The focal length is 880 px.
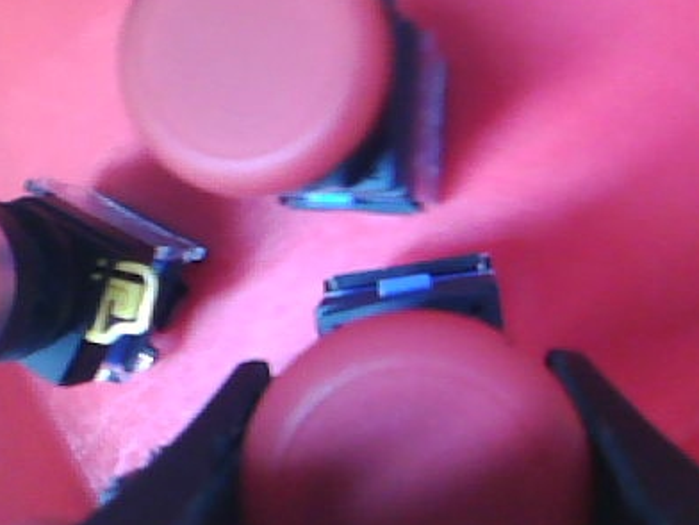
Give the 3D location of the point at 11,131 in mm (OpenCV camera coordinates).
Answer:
(-80, -31, 213)

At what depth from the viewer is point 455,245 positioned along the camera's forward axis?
0.610 ft

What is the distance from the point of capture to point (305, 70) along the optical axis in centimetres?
11.6

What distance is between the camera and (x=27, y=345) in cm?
15.7

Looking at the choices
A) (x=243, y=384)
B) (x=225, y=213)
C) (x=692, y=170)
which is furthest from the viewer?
(x=225, y=213)

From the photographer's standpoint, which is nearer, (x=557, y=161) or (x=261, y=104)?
(x=261, y=104)

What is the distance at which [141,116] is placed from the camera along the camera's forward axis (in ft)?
0.40

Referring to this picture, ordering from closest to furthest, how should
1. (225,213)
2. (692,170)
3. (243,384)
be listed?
1. (243,384)
2. (692,170)
3. (225,213)

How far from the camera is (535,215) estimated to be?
0.18 metres

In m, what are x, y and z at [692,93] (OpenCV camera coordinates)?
(0.070, -0.034, 0.174)

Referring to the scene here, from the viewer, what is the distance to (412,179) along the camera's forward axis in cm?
16.5

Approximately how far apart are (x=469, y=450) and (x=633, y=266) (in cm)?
10.5

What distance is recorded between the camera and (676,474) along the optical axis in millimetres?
84

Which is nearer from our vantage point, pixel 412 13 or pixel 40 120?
pixel 412 13

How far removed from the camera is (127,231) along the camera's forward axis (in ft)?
0.62

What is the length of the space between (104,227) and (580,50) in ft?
0.34

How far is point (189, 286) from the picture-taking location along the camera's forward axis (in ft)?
0.66

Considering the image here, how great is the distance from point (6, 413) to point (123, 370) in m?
0.03

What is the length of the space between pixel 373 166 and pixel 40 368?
0.07 m

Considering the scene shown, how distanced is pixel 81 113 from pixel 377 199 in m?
0.09

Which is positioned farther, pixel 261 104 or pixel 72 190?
pixel 72 190

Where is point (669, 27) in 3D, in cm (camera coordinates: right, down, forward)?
(6.6, -4.8, 17.6)
